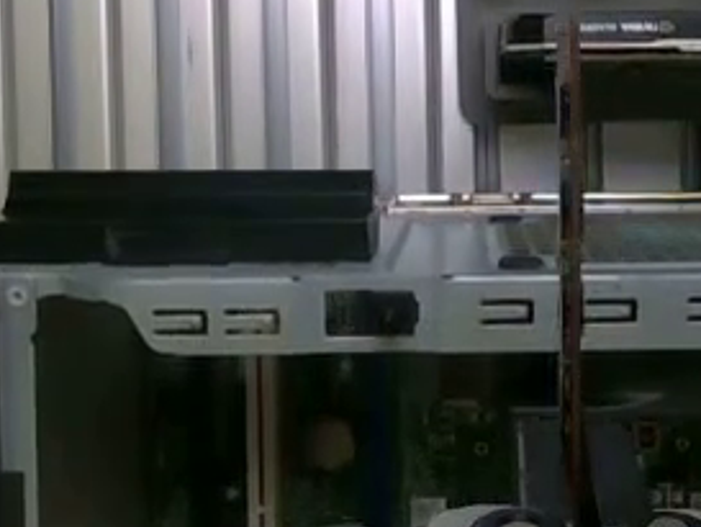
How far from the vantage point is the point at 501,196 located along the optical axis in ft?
1.226

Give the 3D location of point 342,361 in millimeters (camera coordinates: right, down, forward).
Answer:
(-2, 35, 382)

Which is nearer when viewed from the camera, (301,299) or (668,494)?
(301,299)

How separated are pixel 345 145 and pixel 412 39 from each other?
47 millimetres

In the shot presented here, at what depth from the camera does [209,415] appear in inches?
15.32

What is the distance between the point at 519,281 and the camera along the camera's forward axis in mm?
214

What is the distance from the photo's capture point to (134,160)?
39.4 centimetres

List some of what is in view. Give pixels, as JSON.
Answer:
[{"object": "ram", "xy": [568, 258]}]

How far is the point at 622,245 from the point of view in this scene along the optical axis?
25.9 centimetres

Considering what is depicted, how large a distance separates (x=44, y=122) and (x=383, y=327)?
0.733 ft

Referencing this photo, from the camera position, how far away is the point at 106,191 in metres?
0.252

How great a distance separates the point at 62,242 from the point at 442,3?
18.9cm

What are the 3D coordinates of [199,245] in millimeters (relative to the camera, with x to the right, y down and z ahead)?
(-33, -5, 238)

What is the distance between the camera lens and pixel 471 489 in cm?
38.6

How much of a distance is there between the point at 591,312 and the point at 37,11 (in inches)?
10.40

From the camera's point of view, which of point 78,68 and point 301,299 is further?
point 78,68

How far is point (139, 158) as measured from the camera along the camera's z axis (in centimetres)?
39.3

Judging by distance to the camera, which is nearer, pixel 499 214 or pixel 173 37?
pixel 499 214
